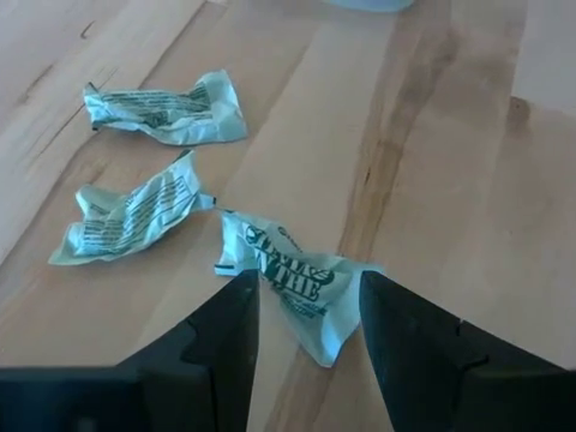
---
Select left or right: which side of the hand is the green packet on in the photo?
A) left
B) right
A) left
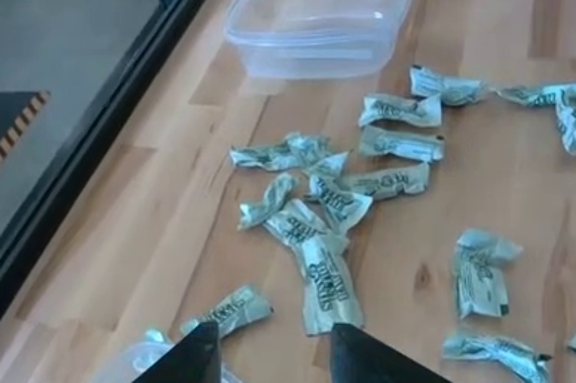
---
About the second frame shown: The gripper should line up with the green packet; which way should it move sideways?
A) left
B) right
B) right
